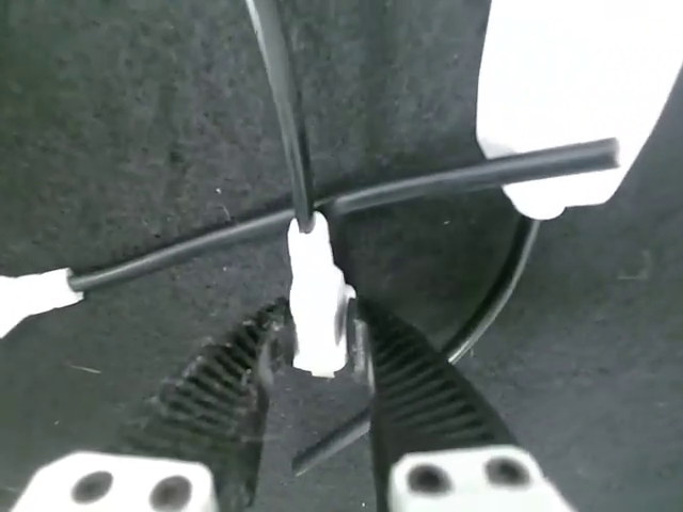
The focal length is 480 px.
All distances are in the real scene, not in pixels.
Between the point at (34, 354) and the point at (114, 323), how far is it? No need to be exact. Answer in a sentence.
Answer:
The direct distance between the point at (114, 323) and the point at (34, 354) works out to 3cm.
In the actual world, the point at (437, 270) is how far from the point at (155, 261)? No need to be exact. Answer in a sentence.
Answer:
The actual distance between the point at (437, 270) and the point at (155, 261) is close to 7cm.
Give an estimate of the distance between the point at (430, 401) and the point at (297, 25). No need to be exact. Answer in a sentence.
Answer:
The actual distance between the point at (430, 401) and the point at (297, 25) is close to 8cm.
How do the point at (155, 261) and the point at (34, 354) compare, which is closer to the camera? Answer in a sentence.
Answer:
Checking the point at (155, 261) against the point at (34, 354), the one with less depth is the point at (155, 261).
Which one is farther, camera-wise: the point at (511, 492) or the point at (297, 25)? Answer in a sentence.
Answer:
Of the point at (511, 492) and the point at (297, 25), the more distant from the viewpoint is the point at (297, 25).
